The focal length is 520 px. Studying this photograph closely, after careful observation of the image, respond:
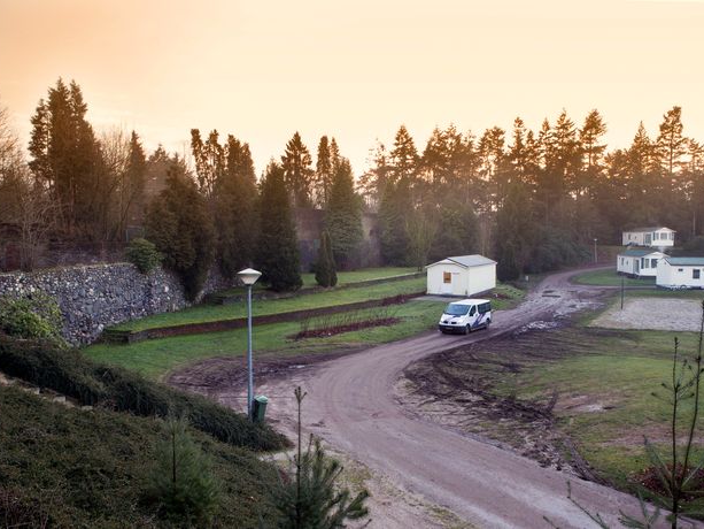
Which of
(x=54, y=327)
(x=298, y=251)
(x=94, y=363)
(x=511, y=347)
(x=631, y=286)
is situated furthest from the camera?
(x=631, y=286)

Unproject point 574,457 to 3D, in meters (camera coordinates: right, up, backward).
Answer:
(4.83, -4.17, -11.25)

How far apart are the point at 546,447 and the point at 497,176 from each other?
61.7 metres

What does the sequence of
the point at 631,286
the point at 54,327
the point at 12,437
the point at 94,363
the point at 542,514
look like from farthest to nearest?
1. the point at 631,286
2. the point at 54,327
3. the point at 94,363
4. the point at 542,514
5. the point at 12,437

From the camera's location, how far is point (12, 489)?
5.82 meters

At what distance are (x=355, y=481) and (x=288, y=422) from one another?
3.91 meters

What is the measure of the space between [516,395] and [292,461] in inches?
470

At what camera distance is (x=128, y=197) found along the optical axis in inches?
1295

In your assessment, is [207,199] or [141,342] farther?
[207,199]

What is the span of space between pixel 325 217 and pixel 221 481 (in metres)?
46.0

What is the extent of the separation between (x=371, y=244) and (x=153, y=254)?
32738 mm

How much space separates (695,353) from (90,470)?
21982mm

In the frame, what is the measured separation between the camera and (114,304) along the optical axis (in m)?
23.9

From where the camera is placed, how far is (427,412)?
14.5m

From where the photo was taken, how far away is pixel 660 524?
28.4 ft

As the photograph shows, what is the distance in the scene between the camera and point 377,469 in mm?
10658

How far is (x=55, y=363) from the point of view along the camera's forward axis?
10.2 meters

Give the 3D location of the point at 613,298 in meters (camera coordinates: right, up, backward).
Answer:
(19.91, -2.57, -39.49)

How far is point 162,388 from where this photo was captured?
437 inches

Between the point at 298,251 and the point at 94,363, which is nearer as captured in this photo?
the point at 94,363

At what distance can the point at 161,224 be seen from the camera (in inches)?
1108

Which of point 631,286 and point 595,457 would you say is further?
point 631,286

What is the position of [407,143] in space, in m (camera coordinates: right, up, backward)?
(7.50, 16.55, -70.43)
